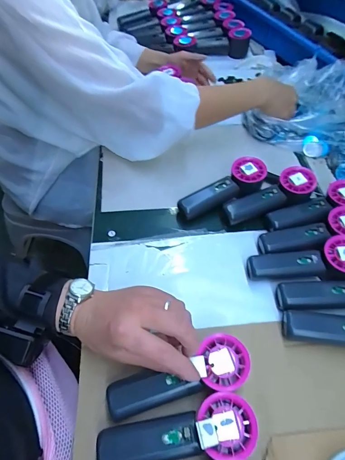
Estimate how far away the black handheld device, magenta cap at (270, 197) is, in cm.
47.8
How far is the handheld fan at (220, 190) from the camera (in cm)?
48.5
